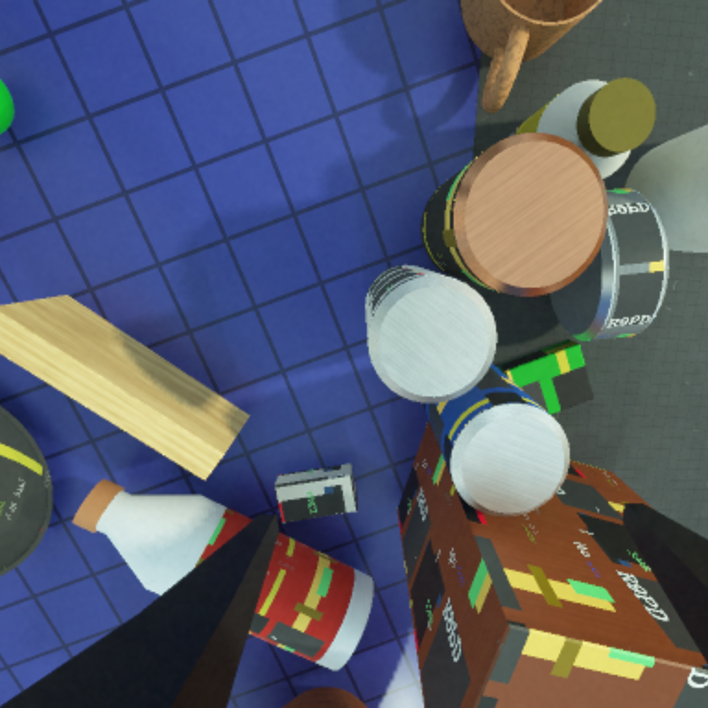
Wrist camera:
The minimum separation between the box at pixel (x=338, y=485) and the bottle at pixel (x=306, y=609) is 0.7 centimetres.
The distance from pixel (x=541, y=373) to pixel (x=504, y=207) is 15.4 centimetres.
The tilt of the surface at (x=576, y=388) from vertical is 90 deg.
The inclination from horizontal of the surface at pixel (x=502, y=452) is 0 deg.
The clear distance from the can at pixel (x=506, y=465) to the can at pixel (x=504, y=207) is 4.4 centimetres.
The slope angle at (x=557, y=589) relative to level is 90 deg.
